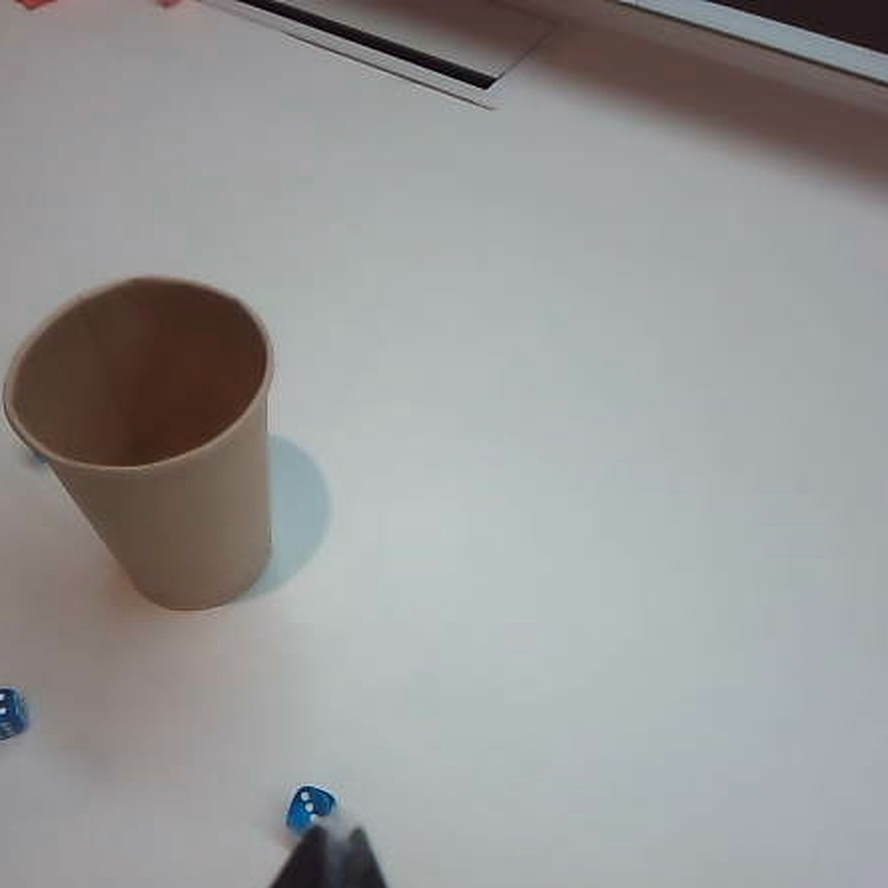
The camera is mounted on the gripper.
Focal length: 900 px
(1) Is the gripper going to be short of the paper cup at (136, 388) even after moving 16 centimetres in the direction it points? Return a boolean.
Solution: true
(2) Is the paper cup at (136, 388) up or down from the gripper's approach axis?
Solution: Down.
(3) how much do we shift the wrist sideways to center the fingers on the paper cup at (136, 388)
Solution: 3.6 inches to the left.
